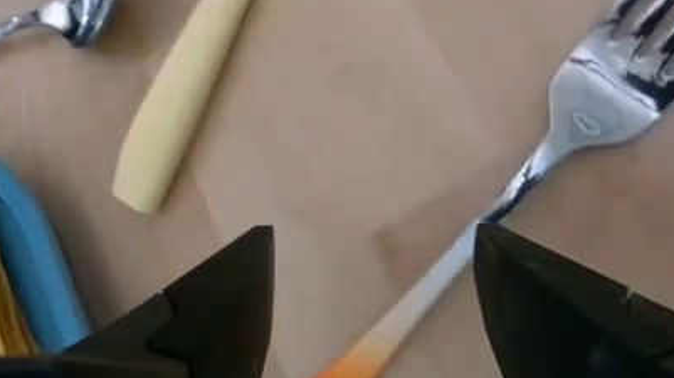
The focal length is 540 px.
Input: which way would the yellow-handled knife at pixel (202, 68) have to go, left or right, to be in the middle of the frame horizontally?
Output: right
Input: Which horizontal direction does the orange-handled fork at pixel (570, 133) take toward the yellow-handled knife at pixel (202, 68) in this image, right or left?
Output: left
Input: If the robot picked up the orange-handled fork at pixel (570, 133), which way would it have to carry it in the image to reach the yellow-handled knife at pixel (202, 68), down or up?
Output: up
